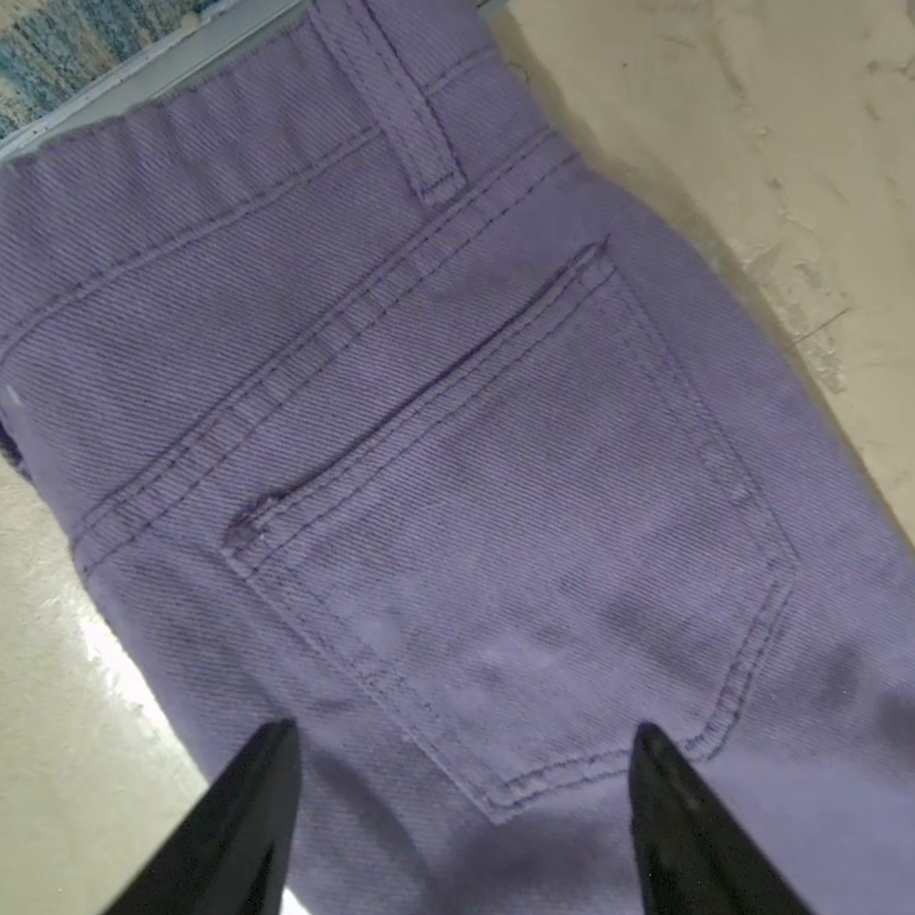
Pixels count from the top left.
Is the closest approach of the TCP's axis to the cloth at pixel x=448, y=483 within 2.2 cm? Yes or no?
Yes
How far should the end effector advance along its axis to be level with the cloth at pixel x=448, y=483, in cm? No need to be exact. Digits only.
7
